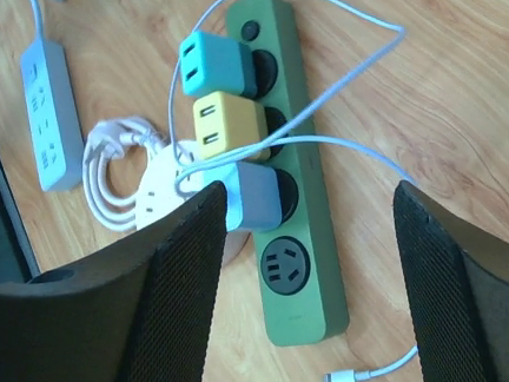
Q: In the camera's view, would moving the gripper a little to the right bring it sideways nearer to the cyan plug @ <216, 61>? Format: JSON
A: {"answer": "no"}
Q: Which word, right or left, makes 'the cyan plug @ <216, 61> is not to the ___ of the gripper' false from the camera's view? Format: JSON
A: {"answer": "left"}
